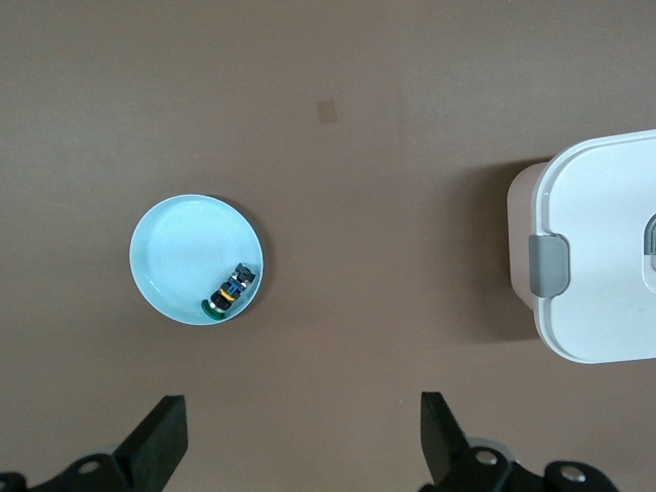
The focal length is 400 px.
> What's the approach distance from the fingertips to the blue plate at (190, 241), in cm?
~40.1 centimeters.
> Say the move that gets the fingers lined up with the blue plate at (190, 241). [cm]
Left by 19.0 centimeters and up by 4.0 centimeters.
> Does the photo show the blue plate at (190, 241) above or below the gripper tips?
Above.
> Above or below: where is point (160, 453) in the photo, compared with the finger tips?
Below.
